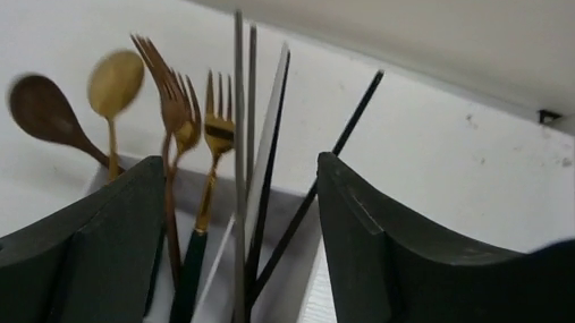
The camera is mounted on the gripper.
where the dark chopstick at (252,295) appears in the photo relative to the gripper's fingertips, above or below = below
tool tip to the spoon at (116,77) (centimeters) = 15.4
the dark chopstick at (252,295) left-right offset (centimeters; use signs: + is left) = -0.3
